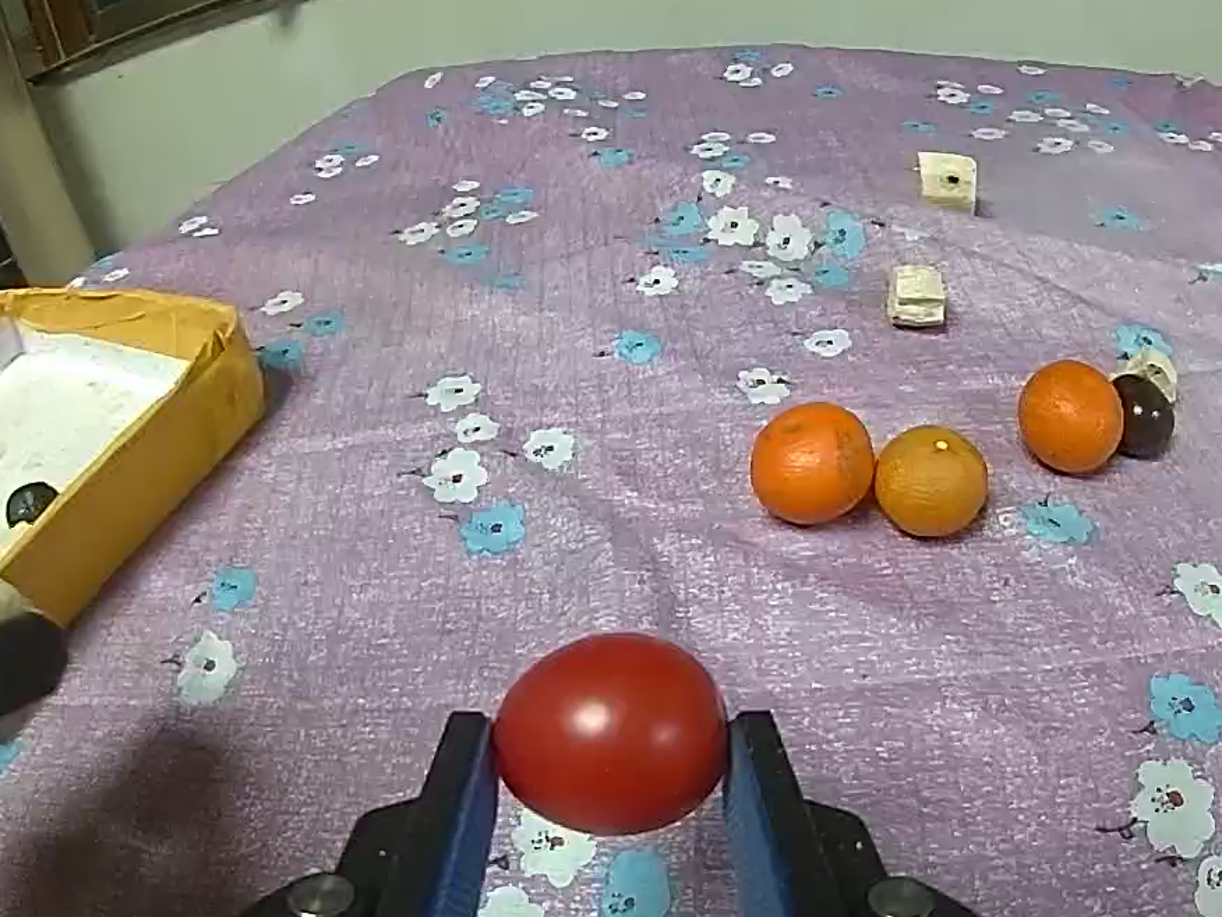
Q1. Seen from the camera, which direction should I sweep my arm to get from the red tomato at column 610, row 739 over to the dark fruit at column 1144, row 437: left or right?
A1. right

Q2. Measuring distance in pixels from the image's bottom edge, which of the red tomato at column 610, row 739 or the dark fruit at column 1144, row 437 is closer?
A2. the red tomato

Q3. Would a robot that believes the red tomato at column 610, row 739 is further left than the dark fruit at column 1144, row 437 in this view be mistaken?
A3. no

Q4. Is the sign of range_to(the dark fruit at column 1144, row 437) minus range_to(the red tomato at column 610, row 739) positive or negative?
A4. positive

